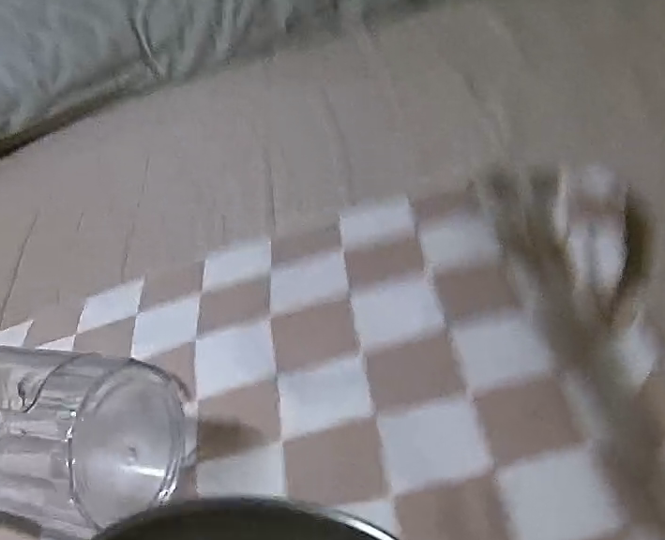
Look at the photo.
The point at x=193, y=405 sits thirty-two centimetres from the camera.
Between the point at x=259, y=160 and the point at x=361, y=414, the one that lies farther from the camera is the point at x=259, y=160.
The point at x=60, y=311 has a depth from the camera of forty-one centimetres.
Along the camera's viewing axis, the point at x=179, y=43 is eighty-seven centimetres out.
In this photo, of the point at x=642, y=464 and the point at x=374, y=339, the one closer to the camera is the point at x=642, y=464.
Straight-line distance, the point at x=259, y=160 to the point at x=60, y=311: twenty-nine centimetres.
